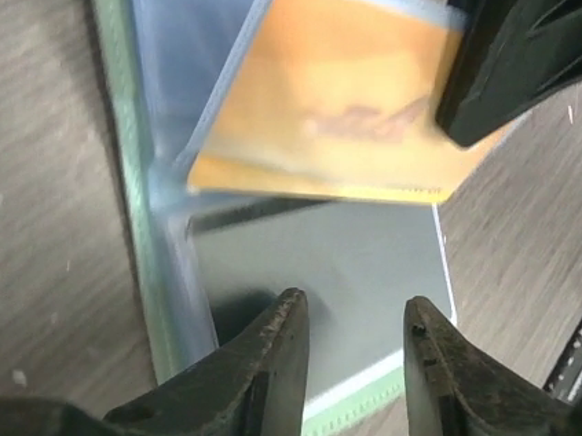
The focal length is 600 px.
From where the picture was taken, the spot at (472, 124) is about 0.142 metres away.
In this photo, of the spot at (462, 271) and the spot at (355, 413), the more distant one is the spot at (462, 271).
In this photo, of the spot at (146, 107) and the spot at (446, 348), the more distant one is the spot at (146, 107).
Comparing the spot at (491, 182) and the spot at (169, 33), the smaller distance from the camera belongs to the spot at (169, 33).
